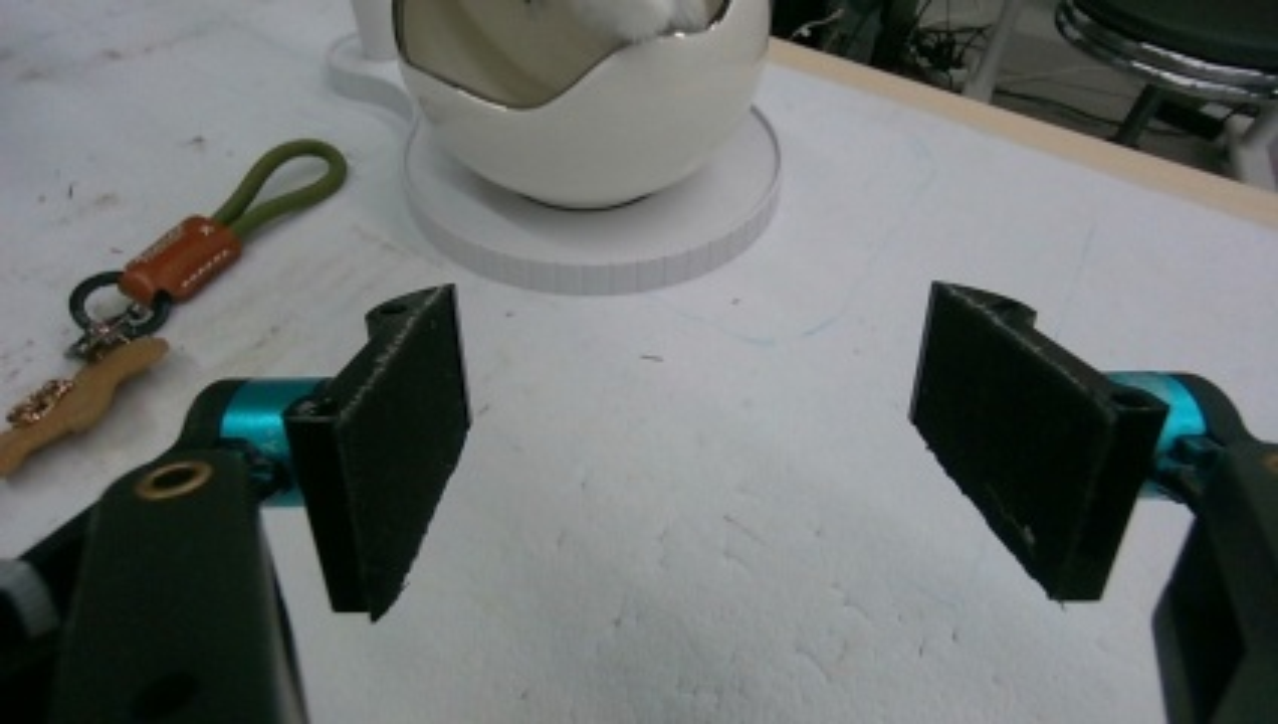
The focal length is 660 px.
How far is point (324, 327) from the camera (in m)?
0.232
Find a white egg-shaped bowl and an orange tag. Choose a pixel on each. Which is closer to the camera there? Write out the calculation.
White egg-shaped bowl: at (583, 116), depth ≈ 20.1 cm
Orange tag: at (194, 251), depth ≈ 23.9 cm
Compare the depths: 20.1 < 23.9
Closer to the camera: white egg-shaped bowl
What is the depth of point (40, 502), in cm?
18.5
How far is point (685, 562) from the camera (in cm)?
17.9
